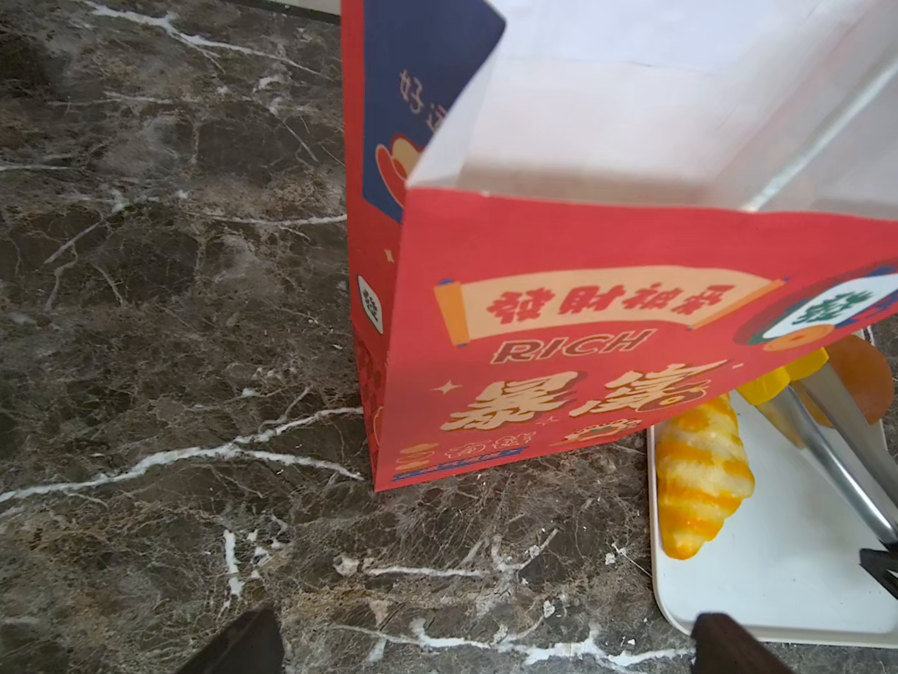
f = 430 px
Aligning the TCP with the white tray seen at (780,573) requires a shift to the right.
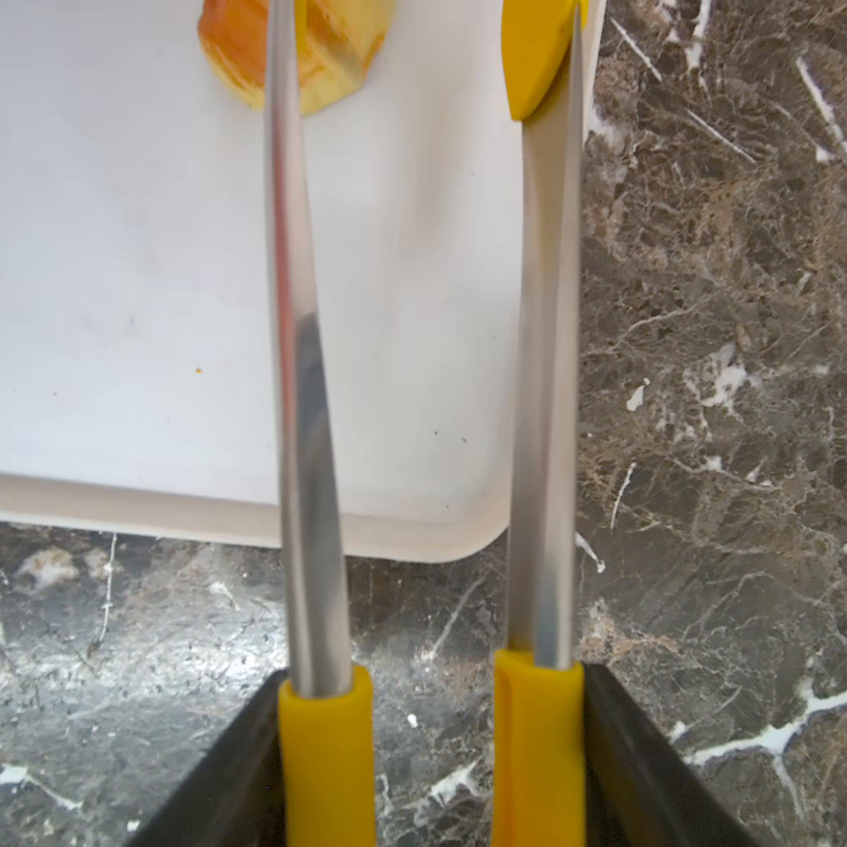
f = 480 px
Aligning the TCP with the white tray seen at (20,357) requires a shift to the left.
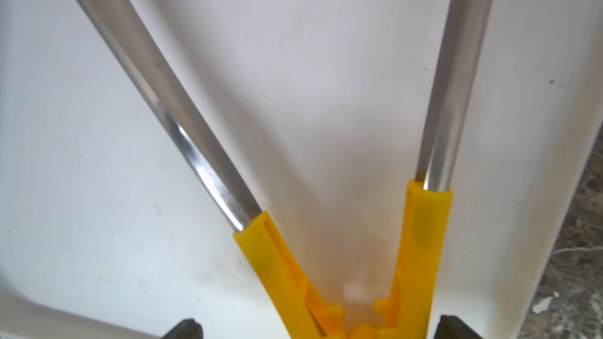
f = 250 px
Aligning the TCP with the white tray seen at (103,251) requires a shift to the left.
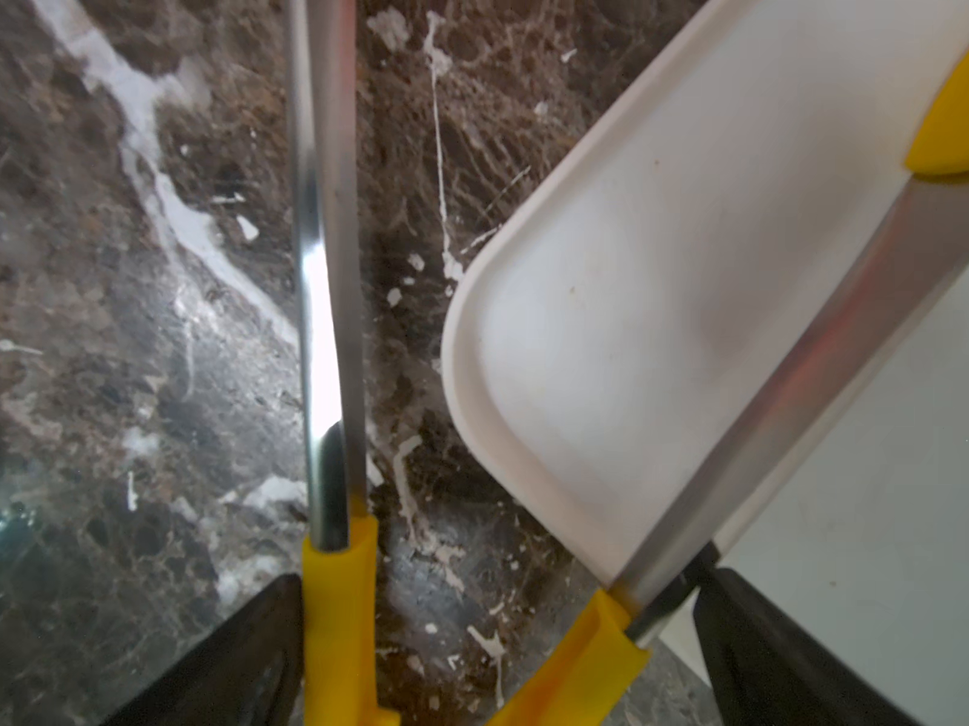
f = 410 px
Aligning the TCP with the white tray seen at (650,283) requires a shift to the right.
